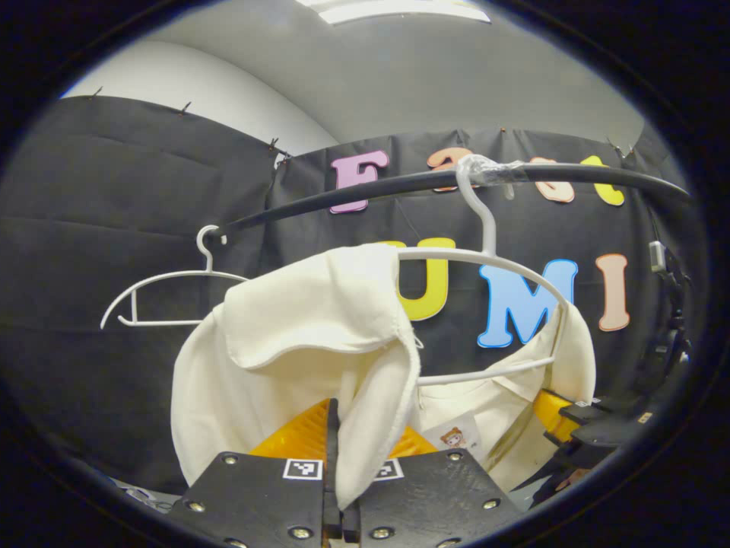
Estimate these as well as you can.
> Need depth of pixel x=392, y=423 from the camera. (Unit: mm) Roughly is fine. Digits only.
78
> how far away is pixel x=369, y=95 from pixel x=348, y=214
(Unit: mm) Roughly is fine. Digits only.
1768
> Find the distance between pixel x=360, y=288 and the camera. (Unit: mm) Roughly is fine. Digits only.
106
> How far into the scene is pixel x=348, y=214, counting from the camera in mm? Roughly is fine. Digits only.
1038
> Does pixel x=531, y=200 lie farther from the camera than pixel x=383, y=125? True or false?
False.
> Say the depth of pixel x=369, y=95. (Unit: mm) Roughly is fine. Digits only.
1709
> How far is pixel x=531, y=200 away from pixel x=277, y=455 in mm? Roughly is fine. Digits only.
1049
